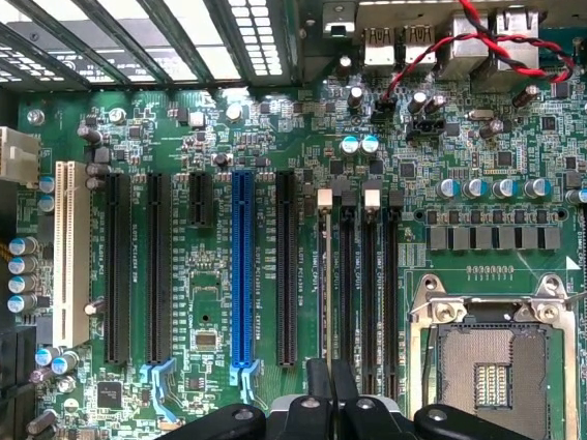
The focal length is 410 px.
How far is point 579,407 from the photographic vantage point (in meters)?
0.185

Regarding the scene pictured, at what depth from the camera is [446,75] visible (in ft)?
0.618

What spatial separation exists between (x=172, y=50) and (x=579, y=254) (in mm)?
205

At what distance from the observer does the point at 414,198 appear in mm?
194

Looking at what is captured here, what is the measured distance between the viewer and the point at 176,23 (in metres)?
0.142

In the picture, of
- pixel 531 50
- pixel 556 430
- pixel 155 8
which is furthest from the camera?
pixel 556 430

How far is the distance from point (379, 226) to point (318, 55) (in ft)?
0.286

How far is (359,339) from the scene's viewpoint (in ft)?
0.629

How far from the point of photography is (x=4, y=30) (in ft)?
0.479

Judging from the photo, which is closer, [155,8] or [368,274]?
[155,8]

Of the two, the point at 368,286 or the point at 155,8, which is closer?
the point at 155,8

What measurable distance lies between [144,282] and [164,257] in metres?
0.016

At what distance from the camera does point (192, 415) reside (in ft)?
0.642

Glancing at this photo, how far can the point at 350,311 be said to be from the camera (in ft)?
0.629

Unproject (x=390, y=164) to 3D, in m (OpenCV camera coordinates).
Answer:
(0.047, -0.027, 0.195)

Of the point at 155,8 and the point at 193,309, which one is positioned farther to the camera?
the point at 193,309

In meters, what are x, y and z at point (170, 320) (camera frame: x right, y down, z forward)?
(-0.060, 0.049, 0.198)

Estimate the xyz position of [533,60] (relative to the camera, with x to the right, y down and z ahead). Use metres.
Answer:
(0.098, -0.065, 0.163)

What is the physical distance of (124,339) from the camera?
0.196 metres

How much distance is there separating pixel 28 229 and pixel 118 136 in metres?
0.065

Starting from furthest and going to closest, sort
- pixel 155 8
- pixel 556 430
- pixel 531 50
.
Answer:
pixel 556 430, pixel 531 50, pixel 155 8

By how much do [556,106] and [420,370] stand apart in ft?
0.463

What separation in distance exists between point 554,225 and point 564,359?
6.3 centimetres
